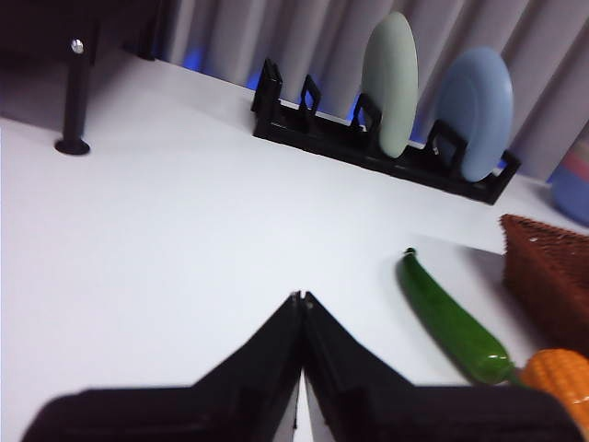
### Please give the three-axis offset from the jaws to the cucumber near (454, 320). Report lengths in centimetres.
It needs 11.7 cm to the right, 11.2 cm down and 15.9 cm forward.

